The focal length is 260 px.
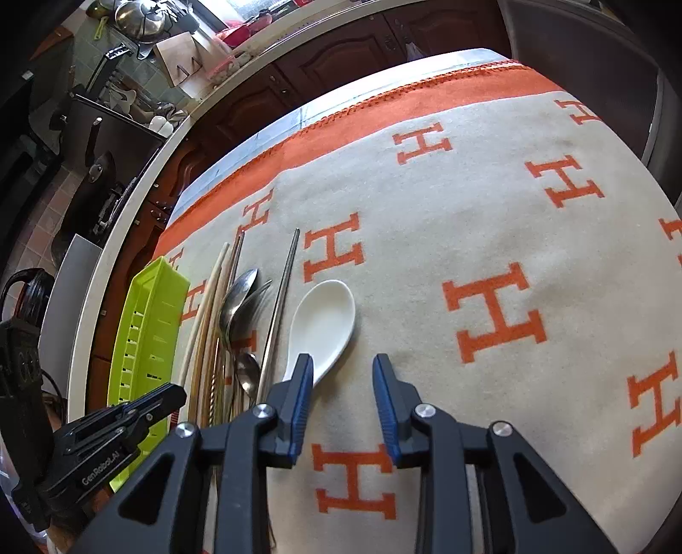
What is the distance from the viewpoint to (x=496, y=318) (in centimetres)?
11.1

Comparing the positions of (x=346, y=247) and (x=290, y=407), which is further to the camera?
(x=346, y=247)

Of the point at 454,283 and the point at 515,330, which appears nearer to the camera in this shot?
the point at 515,330

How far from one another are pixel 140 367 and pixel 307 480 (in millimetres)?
192

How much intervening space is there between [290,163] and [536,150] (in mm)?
239

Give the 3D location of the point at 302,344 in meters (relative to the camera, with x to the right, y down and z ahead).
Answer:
(-0.023, 0.030, 0.151)

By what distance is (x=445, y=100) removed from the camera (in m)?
0.191

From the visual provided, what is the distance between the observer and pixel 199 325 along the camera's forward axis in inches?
7.68

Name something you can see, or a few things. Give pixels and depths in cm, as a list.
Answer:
- white spoon (324, 320): 15.2 cm
- patterned blanket (469, 205): 14.1 cm

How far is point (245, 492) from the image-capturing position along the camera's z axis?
0.046 meters

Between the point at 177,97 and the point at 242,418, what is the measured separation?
3.999ft

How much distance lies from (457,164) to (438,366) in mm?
138

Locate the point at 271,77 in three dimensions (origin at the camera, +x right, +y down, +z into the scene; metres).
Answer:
(-0.218, -0.669, 0.577)

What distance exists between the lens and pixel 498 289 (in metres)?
0.116

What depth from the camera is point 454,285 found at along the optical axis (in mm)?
128

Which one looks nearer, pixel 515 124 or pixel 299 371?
pixel 299 371

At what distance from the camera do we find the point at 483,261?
125mm

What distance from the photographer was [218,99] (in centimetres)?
61.0
